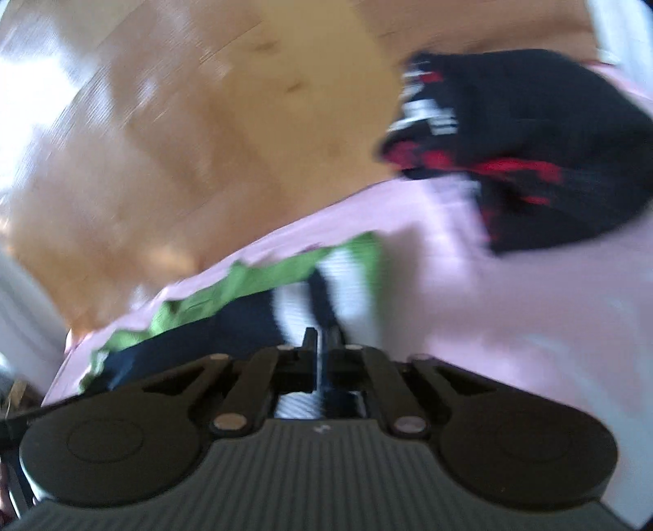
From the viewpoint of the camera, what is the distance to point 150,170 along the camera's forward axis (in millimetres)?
344

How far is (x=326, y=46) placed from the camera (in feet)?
0.855

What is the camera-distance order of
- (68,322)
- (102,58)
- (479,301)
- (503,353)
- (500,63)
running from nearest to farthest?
(503,353), (479,301), (500,63), (102,58), (68,322)

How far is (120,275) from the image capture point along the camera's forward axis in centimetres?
45.2

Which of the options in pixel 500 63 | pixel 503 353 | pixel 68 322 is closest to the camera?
pixel 503 353

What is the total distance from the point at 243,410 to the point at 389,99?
0.322 m

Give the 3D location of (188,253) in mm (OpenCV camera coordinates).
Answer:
(-192, -13, 423)

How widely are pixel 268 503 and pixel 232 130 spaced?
1.155ft

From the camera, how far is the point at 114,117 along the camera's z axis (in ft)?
0.962

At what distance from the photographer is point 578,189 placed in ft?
0.448

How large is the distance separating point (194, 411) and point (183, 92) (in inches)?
13.57

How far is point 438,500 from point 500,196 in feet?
0.593

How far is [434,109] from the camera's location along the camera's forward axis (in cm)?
22.3

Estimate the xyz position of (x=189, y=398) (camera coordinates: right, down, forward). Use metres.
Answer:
(-0.031, 0.032, 0.063)

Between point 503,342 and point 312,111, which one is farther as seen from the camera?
point 312,111

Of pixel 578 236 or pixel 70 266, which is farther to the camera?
pixel 70 266

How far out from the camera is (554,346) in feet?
0.363

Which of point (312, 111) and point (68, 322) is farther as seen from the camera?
point (68, 322)

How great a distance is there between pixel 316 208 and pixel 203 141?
0.160m

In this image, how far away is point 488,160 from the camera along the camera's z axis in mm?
174

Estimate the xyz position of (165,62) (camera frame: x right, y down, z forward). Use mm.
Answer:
(-175, -226, 261)

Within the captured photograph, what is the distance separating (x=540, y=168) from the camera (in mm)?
153

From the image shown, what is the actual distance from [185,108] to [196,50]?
71 millimetres
